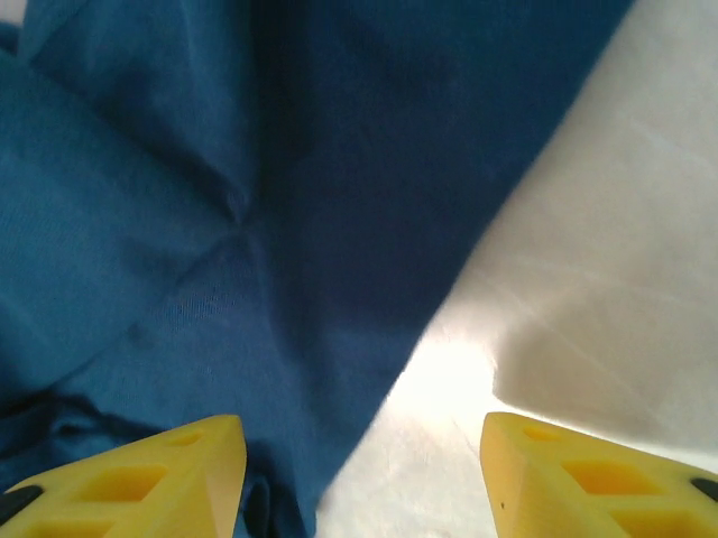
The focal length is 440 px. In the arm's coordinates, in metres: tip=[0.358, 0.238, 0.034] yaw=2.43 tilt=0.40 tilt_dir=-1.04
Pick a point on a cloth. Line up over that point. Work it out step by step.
Cloth: pixel (252, 189)
Going straight down, the gripper lands at: (389, 386)
Offset right in the picture: about -0.033 m
Offset up in the picture: about 0.047 m
Picture right, in the arm's axes = (cos(yaw), sin(yaw)) = (cos(2.43), sin(2.43)) = (-0.757, 0.653)
Picture up, in the arm's axes = (-sin(yaw), cos(yaw)) = (-0.653, -0.757)
Move = offset right * picture right + offset up * picture up = -0.033 * (-0.757, 0.653) + 0.047 * (-0.653, -0.757) = (-0.006, -0.057) m
Goal = tip + move = (0.358, 0.238) + (-0.006, -0.057) = (0.352, 0.181) m
Distance to move = sqrt((-0.006)^2 + (-0.057)^2) = 0.057 m
Lined up before the move (within 0.02 m)? 0.057 >= 0.02, so no
